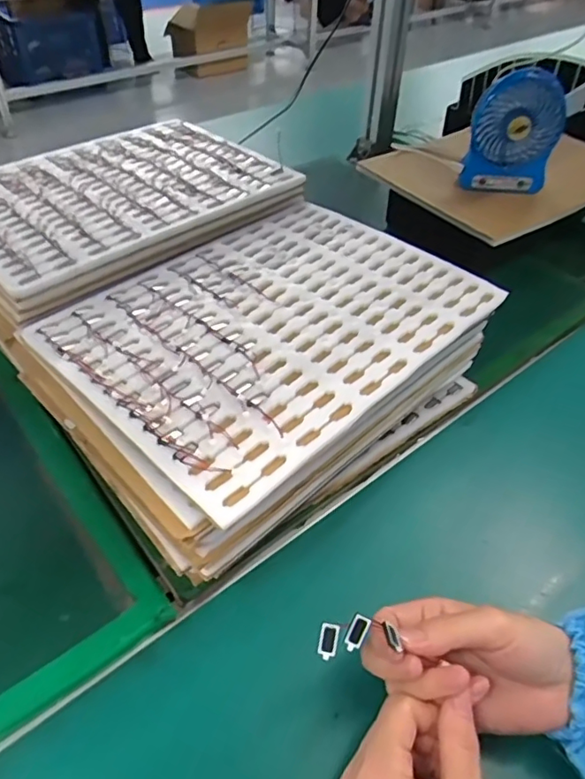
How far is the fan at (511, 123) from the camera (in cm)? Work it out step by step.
Opposite edges: (523, 67), (523, 193)
Physical span ~ 15.0 cm
Span in pixels = 193 - 67 = 126 px
Focal length ~ 560 px
Distance = focal length * physical span / span in pixels = 560 * 15.0 / 126 = 66.7 cm
